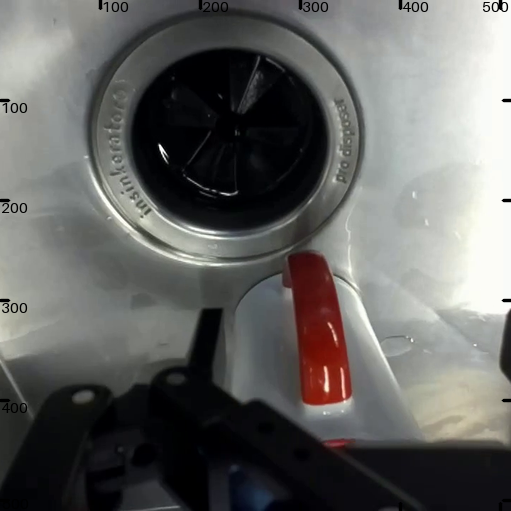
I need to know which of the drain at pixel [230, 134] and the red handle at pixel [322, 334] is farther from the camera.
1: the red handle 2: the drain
2
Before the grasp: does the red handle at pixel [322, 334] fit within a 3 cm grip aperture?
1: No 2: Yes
2
